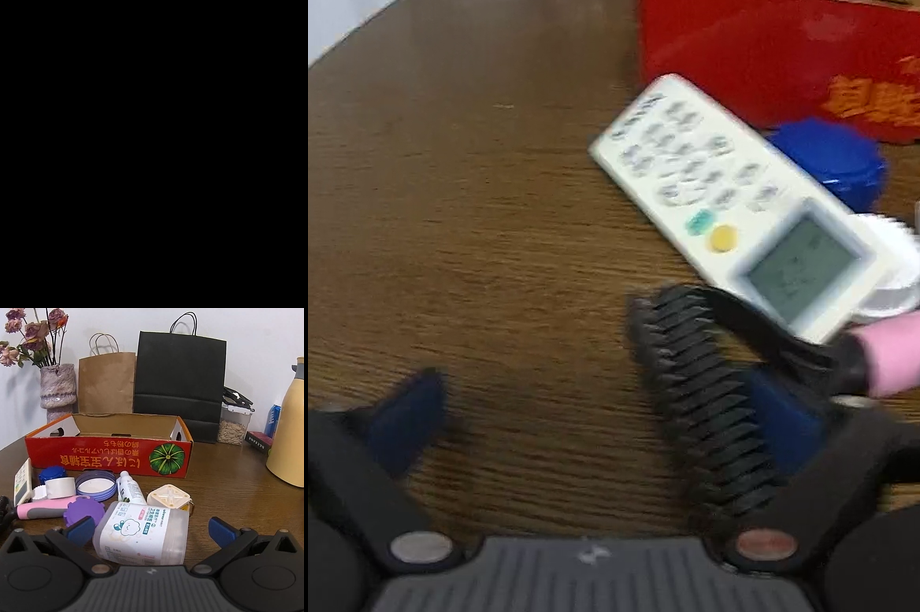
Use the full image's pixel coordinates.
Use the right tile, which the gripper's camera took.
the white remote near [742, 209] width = 5 centimetres
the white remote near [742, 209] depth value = 19 centimetres
